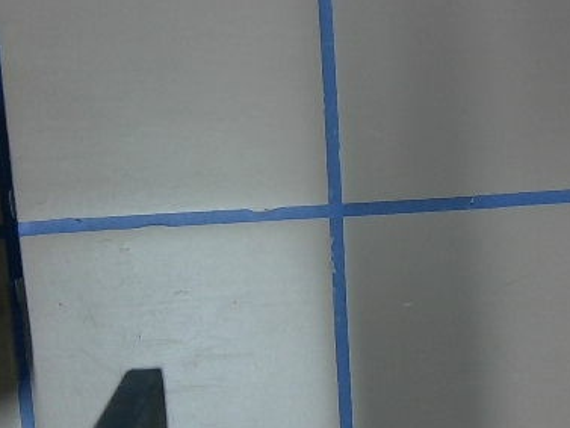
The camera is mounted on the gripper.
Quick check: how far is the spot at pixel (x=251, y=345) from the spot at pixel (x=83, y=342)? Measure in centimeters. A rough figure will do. Estimated: 13 centimeters.
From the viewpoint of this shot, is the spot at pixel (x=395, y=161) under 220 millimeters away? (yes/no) No
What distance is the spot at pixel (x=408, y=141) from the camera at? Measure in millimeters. About 512 millimeters.
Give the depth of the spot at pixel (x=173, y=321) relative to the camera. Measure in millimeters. Its depth is about 533 millimeters.
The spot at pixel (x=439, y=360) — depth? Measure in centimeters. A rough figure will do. 53 centimeters or so.
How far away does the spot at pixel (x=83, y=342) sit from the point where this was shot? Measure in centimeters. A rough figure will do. Maybe 54 centimeters.
